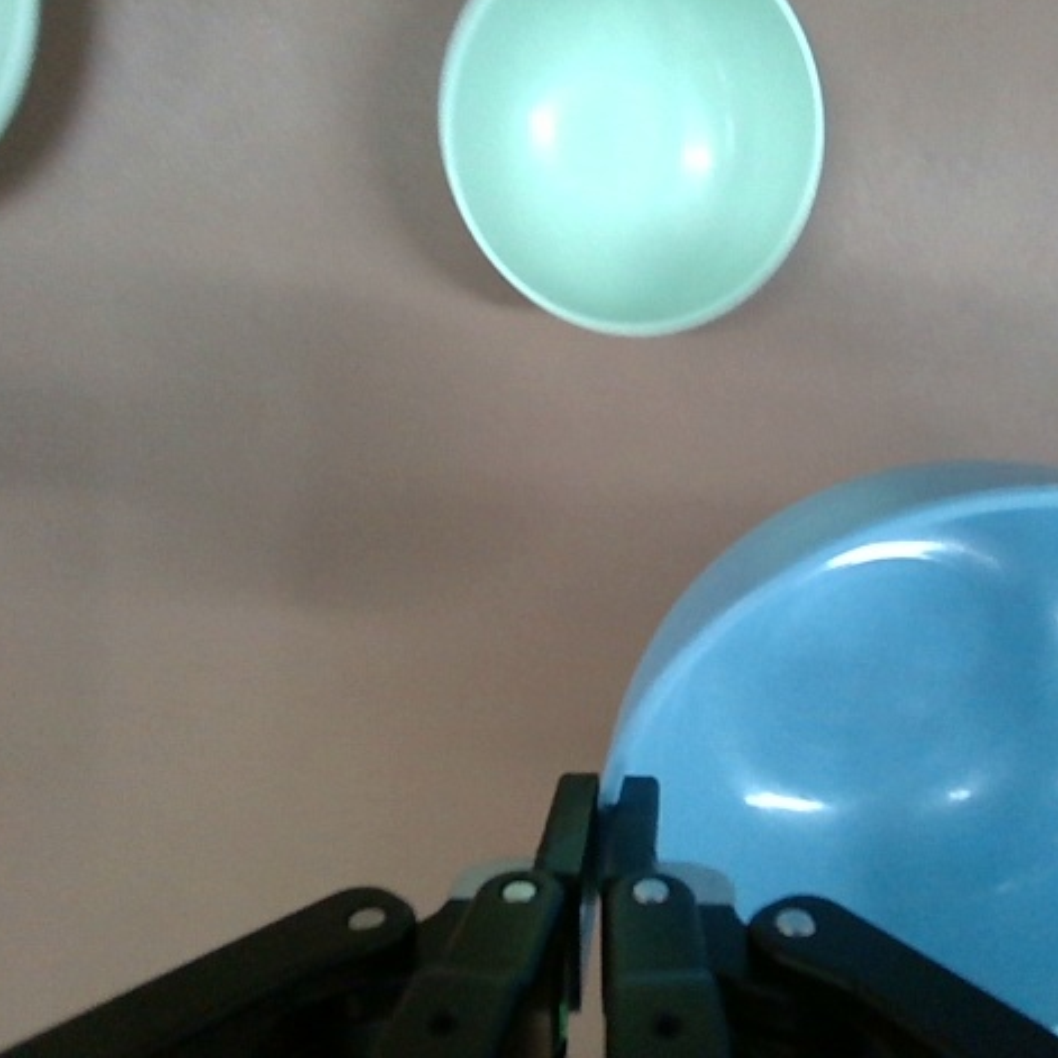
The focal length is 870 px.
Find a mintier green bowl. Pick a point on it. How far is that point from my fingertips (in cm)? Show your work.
Where the fingertips would meet: at (606, 857), depth ≈ 16.4 cm
Mintier green bowl: at (632, 149), depth ≈ 34.6 cm
Forward = object depth - fingertip depth = 34.6 - 16.4 = 18.2 cm
Right of the fingertips ≈ -0.1 cm
Down from the fingertips ≈ -21.4 cm
Total distance = sqrt(forward^2 + right^2 + down^2) = sqrt(18.2^2 + (-0.1)^2 + (-21.4)^2) = 28.1 cm
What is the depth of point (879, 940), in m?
0.107
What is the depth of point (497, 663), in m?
0.428
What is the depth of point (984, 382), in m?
0.425
